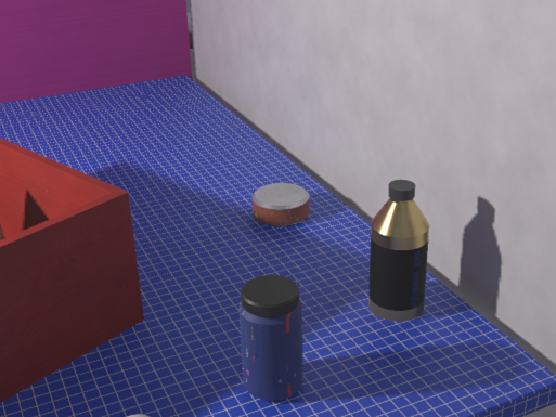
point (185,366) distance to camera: 34 inches.
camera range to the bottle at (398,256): 35 inches.
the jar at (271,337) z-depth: 30 inches.
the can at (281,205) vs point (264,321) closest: Point (264,321).
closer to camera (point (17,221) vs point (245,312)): Point (245,312).
